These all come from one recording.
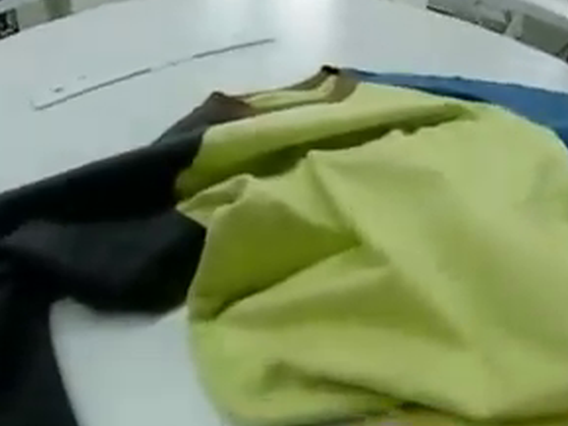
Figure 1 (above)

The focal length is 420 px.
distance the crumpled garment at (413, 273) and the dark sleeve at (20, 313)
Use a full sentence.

A straight line from the crumpled garment at (413, 273) to the dark sleeve at (20, 313) would be 16.1 cm long.

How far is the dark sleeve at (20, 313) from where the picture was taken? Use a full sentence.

Seen from the camera, the dark sleeve at (20, 313) lies at a depth of 14.6 cm.

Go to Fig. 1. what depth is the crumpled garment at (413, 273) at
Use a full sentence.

The camera depth at the crumpled garment at (413, 273) is 15.1 cm.

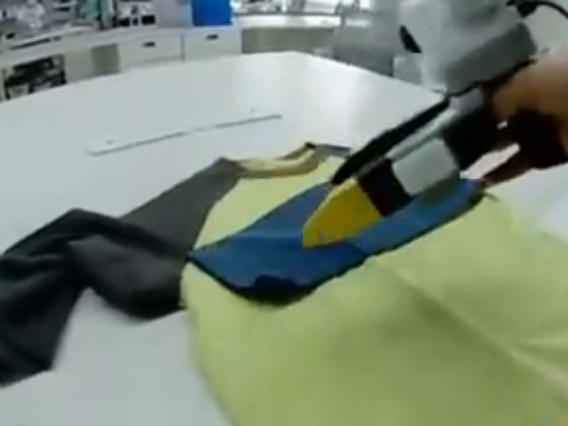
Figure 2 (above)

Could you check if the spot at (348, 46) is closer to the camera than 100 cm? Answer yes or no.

no

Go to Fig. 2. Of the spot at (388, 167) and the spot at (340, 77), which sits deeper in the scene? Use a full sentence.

Between the spot at (388, 167) and the spot at (340, 77), the one lying at greater depth is the spot at (340, 77).

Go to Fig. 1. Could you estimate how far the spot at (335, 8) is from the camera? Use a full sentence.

Seen from the camera, the spot at (335, 8) lies at a depth of 68.7 cm.

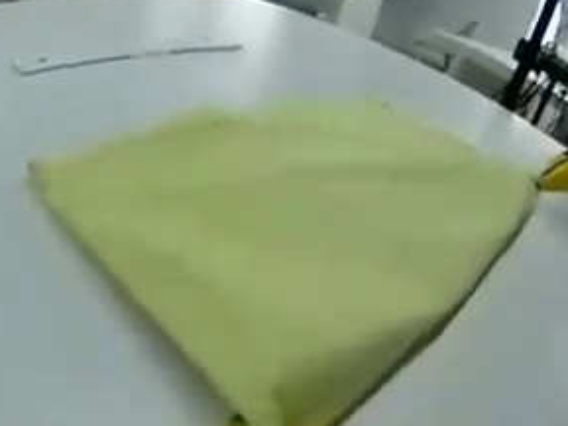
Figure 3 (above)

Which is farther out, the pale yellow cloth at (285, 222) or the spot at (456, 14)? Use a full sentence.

Of the pale yellow cloth at (285, 222) and the spot at (456, 14), the one with the larger depth is the spot at (456, 14).

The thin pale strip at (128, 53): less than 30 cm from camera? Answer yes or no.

no

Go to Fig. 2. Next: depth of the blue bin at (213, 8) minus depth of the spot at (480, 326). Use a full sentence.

Taking the spot at (480, 326) as the reference, the blue bin at (213, 8) is farther away by 226.6 cm.

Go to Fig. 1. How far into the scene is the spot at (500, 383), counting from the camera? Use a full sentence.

Looking through the camera, the spot at (500, 383) is about 11.5 cm away.

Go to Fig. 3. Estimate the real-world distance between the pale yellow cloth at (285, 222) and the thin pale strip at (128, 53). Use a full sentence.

The straight-line distance between the pale yellow cloth at (285, 222) and the thin pale strip at (128, 53) is 34.2 cm.

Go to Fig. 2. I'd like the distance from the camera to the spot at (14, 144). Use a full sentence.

The depth of the spot at (14, 144) is 57.7 cm.

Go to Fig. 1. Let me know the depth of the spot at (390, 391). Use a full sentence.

The spot at (390, 391) has a depth from the camera of 12.9 cm.

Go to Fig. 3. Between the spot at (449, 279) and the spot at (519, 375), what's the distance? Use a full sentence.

Taking depth into account, the spot at (449, 279) and the spot at (519, 375) are 6.8 cm apart.

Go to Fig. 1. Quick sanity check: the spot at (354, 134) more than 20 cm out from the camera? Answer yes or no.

yes

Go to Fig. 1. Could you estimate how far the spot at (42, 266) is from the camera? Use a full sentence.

Relative to the camera, the spot at (42, 266) sits at a depth of 15.8 cm.

